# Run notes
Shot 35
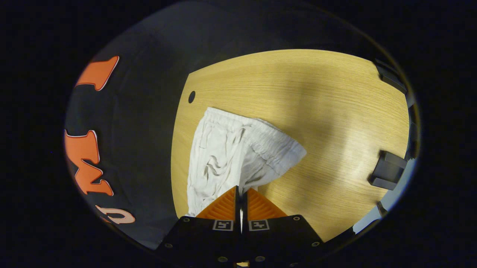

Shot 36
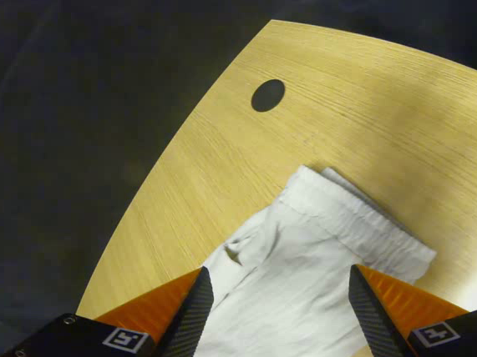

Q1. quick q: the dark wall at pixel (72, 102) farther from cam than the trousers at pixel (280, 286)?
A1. Yes.

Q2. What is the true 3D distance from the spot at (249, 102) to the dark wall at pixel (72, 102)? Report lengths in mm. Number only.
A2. 269

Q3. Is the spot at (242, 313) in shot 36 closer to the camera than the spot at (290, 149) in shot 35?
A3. No.

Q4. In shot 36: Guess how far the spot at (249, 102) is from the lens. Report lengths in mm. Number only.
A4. 375

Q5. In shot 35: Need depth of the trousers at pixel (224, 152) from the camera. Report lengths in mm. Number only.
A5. 274

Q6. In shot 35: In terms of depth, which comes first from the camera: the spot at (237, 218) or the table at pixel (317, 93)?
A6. spot at (237, 218)

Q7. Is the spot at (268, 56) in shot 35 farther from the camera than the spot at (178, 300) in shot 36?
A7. Yes.

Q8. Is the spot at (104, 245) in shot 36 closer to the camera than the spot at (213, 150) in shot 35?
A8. No.

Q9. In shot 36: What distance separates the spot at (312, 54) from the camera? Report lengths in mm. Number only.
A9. 330

